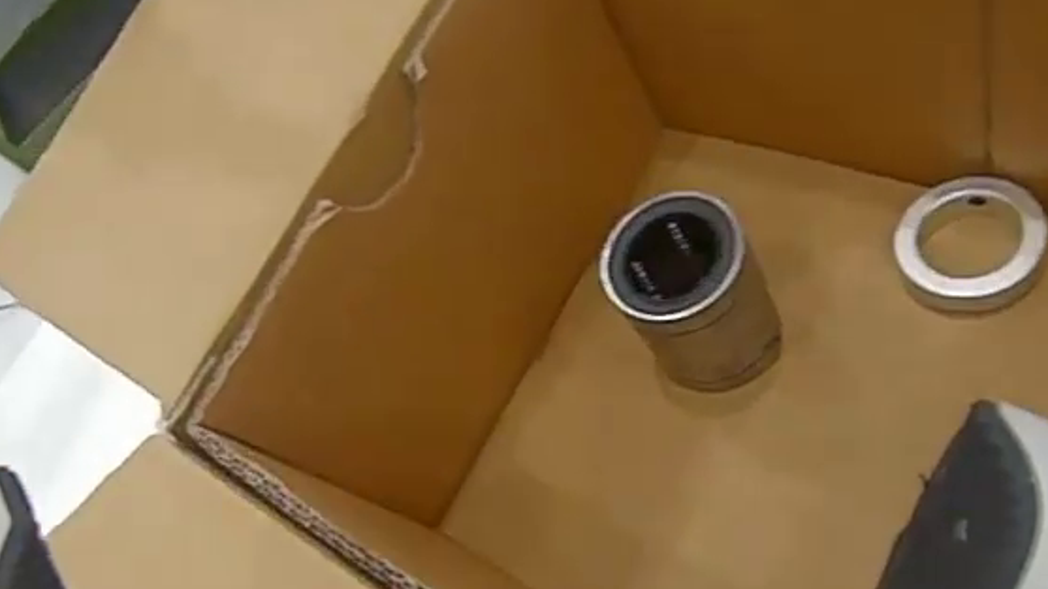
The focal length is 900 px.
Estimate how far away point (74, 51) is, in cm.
168.3
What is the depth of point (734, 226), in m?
0.302
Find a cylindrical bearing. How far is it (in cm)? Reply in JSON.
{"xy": [678, 268], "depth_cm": 33.5}
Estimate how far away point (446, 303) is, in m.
0.354
